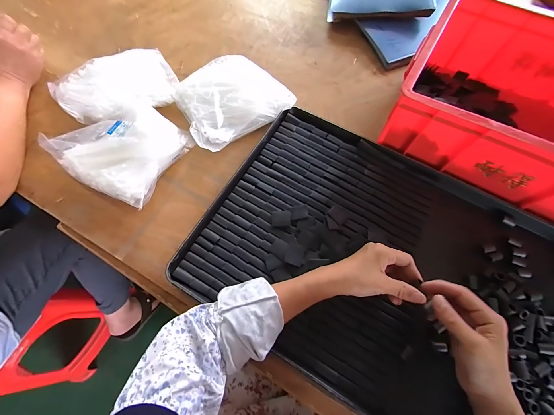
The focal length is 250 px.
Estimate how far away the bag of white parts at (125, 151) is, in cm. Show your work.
Endpoints: (53, 137), (142, 208)
Real size ≈ 20.9 cm
Size in pixels = sqrt((142 - 53)^2 + (208 - 137)^2) = 114 px
Depth = focal length * real size / size in pixels = 250 * 20.9 / 114 = 45.8 cm
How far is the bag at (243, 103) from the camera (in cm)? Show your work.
Endpoints: (191, 134), (283, 84)
Real size ≈ 21.2 cm
Size in pixels = sqrt((283 - 191)^2 + (134 - 84)^2) = 105 px
Depth = focal length * real size / size in pixels = 250 * 21.2 / 105 = 50.5 cm
